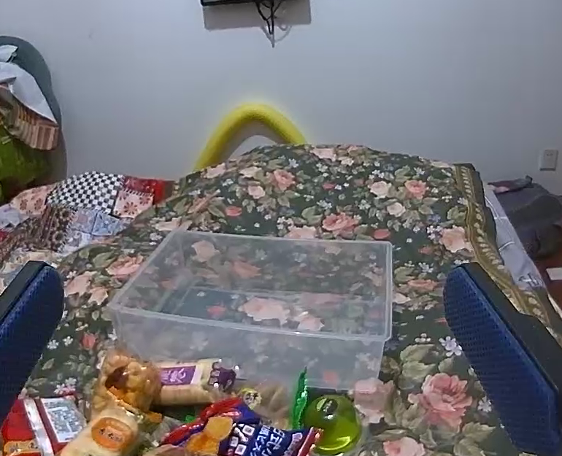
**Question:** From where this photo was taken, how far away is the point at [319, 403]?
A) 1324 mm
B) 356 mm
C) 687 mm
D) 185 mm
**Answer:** B

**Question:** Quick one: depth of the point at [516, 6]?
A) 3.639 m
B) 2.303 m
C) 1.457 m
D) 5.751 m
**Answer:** C

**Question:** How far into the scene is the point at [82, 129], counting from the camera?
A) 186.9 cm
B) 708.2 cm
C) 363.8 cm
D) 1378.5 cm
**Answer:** A

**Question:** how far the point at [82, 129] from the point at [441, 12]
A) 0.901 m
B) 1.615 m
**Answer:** B

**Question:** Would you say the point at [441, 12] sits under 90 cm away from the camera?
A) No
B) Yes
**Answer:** A

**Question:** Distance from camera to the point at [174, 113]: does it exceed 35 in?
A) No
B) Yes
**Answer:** B

